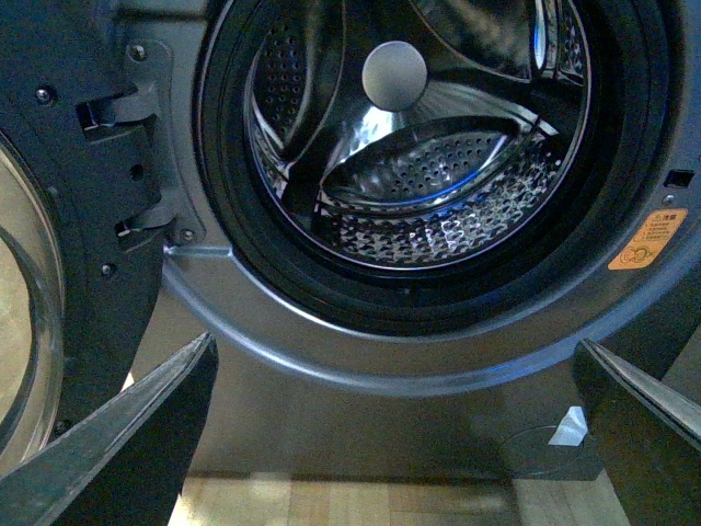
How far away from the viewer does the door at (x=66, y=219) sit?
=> 276 mm
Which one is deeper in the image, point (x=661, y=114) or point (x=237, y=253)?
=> point (x=237, y=253)
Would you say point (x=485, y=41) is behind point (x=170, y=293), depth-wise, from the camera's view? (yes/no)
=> yes
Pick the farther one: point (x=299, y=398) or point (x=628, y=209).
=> point (x=299, y=398)
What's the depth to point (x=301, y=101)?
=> 746 mm
